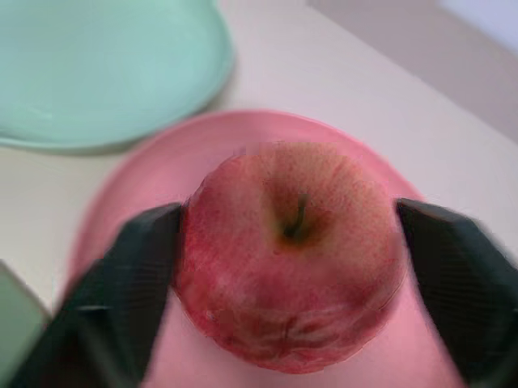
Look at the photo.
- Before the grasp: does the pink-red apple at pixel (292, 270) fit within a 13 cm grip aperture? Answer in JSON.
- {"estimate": true}
